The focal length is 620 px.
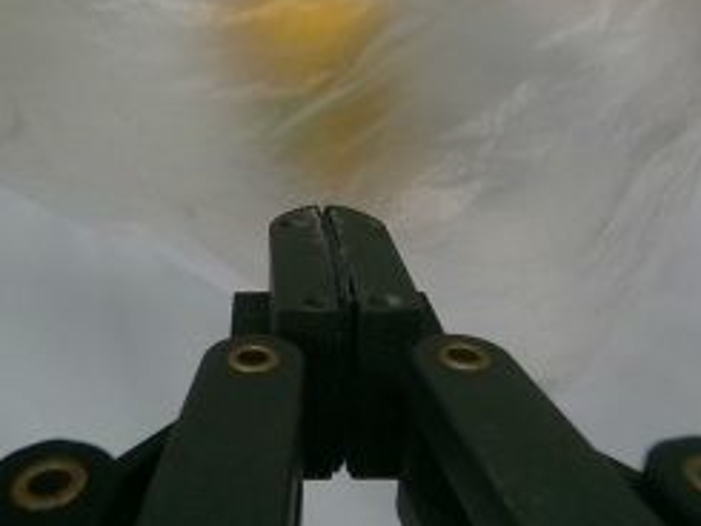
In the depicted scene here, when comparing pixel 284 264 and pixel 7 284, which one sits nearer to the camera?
pixel 284 264

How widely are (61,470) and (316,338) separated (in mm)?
35

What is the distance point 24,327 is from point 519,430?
0.998 ft

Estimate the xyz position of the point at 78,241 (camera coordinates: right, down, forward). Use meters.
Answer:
(-0.151, -0.012, 0.329)

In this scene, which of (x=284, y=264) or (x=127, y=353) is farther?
(x=127, y=353)

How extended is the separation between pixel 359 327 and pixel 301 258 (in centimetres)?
1.9

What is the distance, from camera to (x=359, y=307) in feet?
0.273

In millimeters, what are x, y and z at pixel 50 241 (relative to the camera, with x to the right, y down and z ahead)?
(-169, -12, 333)

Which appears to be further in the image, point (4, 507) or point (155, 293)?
point (155, 293)

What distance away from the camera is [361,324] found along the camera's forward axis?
8.2 centimetres

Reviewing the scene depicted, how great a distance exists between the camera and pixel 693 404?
0.243m

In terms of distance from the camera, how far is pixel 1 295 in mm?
319

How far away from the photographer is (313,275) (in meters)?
0.091

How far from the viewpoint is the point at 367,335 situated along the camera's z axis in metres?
0.082

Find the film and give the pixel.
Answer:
(296,18)

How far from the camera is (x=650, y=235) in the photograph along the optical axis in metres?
0.277

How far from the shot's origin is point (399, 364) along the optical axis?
8.4 centimetres
